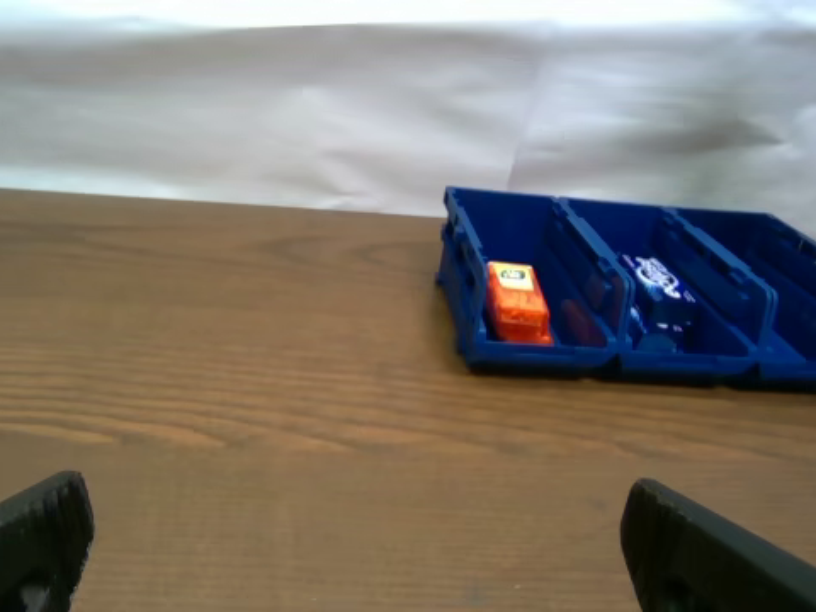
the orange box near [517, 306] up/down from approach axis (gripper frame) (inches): down 4.0
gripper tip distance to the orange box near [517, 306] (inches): 12.7
